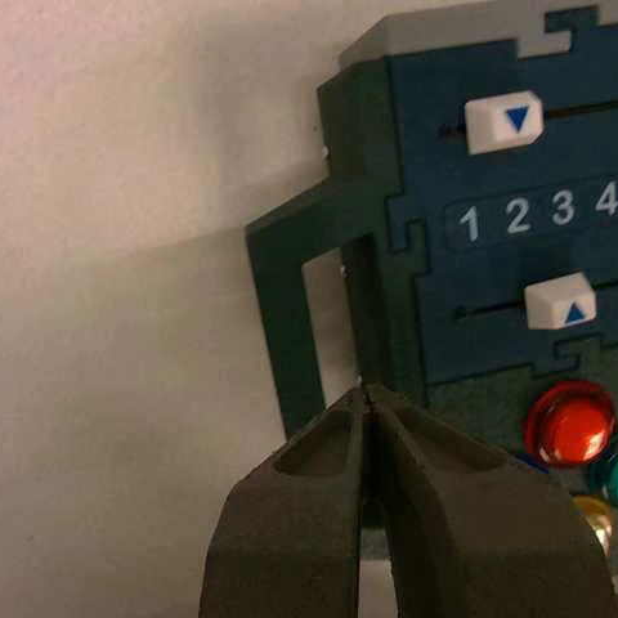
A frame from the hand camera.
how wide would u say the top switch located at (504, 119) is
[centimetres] 1.4
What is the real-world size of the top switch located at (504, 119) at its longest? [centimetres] 2.1
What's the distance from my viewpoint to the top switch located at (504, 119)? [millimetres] 153
